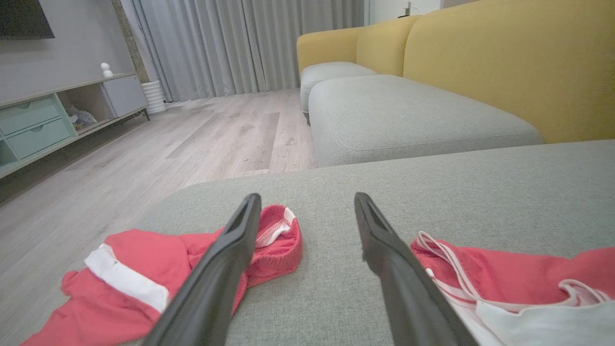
If you measured straight from the point at [218, 225] to the point at [175, 233] with a ruler, what would you get? -> 60 mm
Depth estimate for the point at [146, 185], please. -> 1247 mm
Estimate the camera's range to the point at [287, 152]. -> 1439 mm
